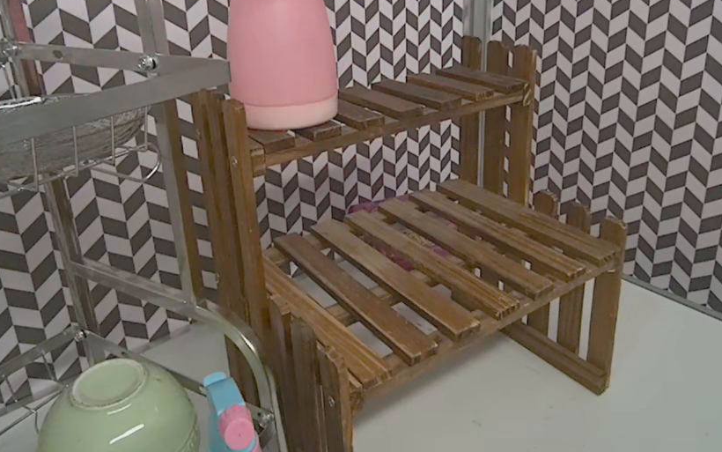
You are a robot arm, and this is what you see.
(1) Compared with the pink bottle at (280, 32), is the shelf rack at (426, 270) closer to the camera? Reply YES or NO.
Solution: NO
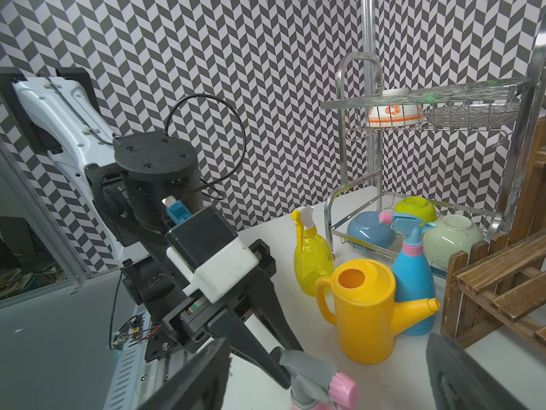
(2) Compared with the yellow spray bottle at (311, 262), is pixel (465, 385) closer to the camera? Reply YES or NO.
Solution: YES
